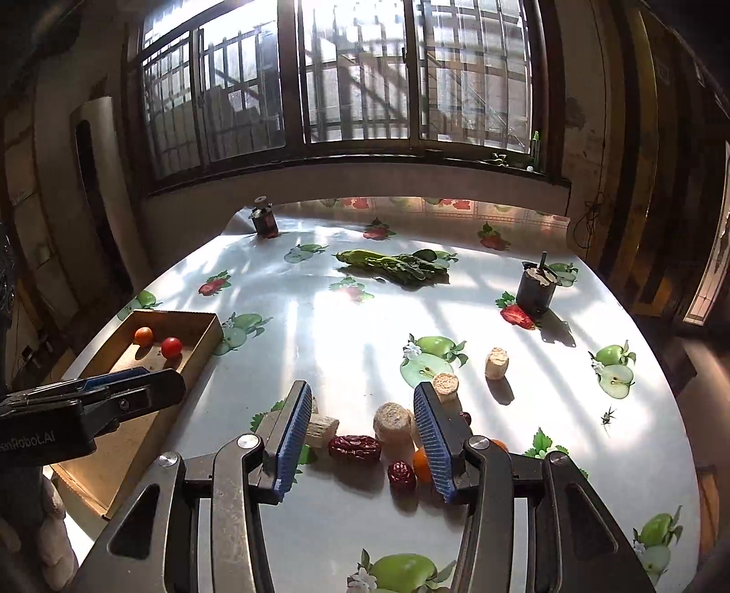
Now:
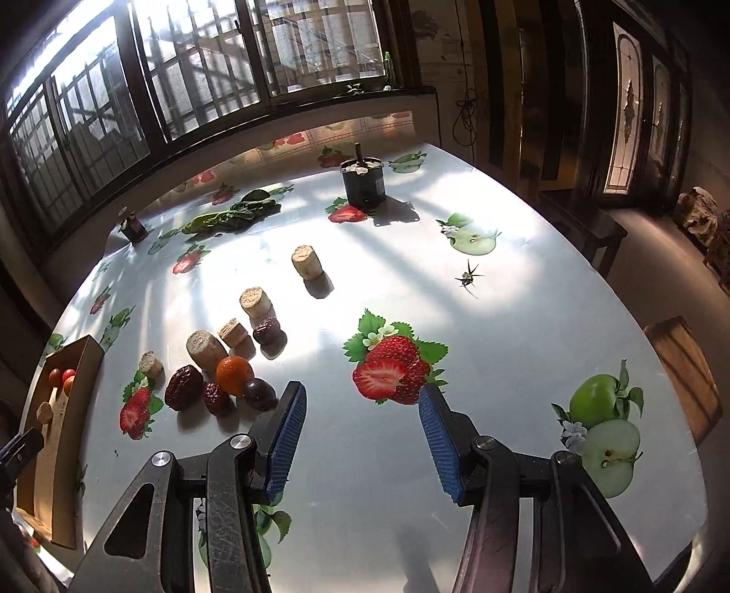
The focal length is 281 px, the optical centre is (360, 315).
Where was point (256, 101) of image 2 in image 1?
[404, 136]
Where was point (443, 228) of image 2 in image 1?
[593, 362]
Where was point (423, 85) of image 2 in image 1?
[562, 176]
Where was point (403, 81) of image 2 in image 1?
[545, 167]
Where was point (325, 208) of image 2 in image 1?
[495, 300]
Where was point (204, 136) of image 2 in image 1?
[345, 152]
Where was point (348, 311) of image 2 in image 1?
[526, 425]
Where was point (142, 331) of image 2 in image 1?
[286, 354]
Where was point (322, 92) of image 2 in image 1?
[469, 152]
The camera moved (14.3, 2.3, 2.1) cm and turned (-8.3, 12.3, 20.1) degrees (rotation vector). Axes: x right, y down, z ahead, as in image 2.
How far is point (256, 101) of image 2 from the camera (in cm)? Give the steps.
Same point in image 1: (404, 136)
Lens distortion: too large to triangulate
Depth ≈ 97.5 cm
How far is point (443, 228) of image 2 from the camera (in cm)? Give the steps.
Same point in image 1: (593, 362)
Lens distortion: too large to triangulate
Depth ≈ 31.2 cm
